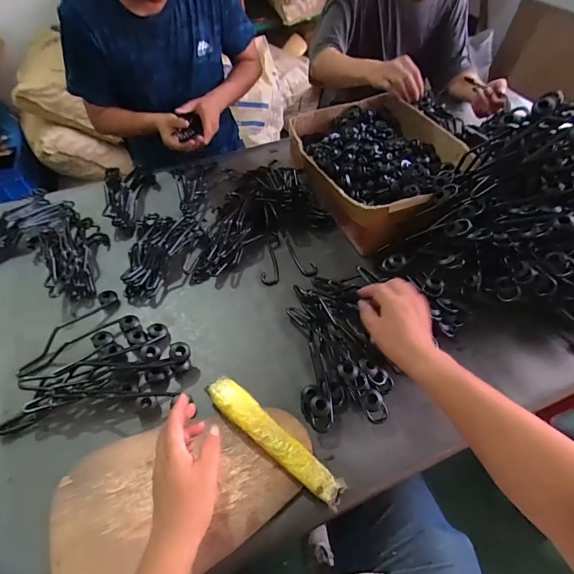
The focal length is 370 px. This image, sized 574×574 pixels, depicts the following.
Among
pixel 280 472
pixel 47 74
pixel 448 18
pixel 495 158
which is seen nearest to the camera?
pixel 280 472

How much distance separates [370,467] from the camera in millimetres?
566

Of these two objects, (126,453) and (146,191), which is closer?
(126,453)

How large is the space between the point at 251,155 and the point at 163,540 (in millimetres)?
943

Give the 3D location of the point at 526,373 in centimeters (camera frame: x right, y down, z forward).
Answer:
(43.0, 15.6, 66.7)

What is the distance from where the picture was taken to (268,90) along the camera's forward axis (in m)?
1.687

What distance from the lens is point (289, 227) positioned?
0.819 metres

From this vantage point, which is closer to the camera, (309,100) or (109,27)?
(109,27)

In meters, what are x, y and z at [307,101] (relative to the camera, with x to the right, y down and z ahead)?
(0.108, -0.989, 1.976)

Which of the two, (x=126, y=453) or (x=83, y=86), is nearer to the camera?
(x=126, y=453)

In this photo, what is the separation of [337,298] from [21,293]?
0.604 metres

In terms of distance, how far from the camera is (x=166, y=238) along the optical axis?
0.778 meters

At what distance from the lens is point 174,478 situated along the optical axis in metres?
0.399

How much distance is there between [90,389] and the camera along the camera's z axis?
1.912 ft

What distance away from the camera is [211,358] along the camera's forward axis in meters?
0.661

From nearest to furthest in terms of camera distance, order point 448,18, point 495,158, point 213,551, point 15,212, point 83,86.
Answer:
point 213,551 → point 495,158 → point 15,212 → point 83,86 → point 448,18

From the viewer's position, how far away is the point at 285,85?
1.805 m

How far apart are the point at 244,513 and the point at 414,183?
2.062ft

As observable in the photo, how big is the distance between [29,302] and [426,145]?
0.909m

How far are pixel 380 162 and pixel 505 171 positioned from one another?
23.0 centimetres

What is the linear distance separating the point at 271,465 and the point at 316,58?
103.5 cm

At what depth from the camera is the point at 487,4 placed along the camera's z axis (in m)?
1.890

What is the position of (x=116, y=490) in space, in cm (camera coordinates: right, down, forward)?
(-23.5, 28.1, 51.1)
